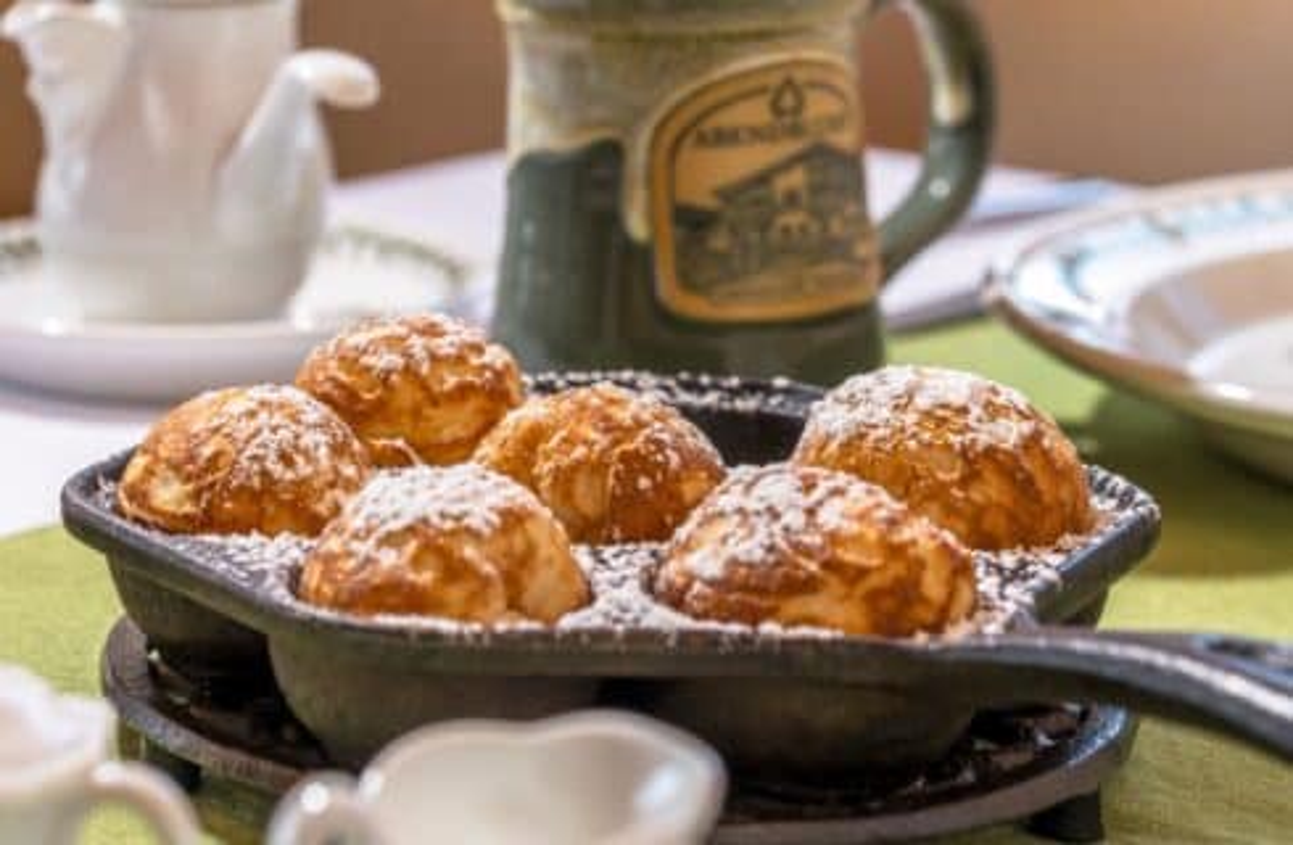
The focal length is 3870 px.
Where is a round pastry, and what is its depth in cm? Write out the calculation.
Position in the image: (816, 558)
Endpoints: (671, 542), (972, 574)
Apparent size = sqrt((972 - 671)^2 + (574 - 542)^2) = 303 px
Physical size: about 4.9 cm
Distance from the camera = focal length * physical size / apparent size = 3870 * 4.9 / 303 = 62.6 cm
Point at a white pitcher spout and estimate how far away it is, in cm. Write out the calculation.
Position in the image: (291, 133)
Endpoints: (228, 228), (346, 54)
Apparent size = sqrt((346 - 228)^2 + (228 - 54)^2) = 210 px
Physical size: about 5.2 cm
Distance from the camera = focal length * physical size / apparent size = 3870 * 5.2 / 210 = 95.8 cm
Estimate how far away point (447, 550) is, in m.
0.63
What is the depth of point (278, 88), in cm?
95.9
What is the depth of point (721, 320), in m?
0.85
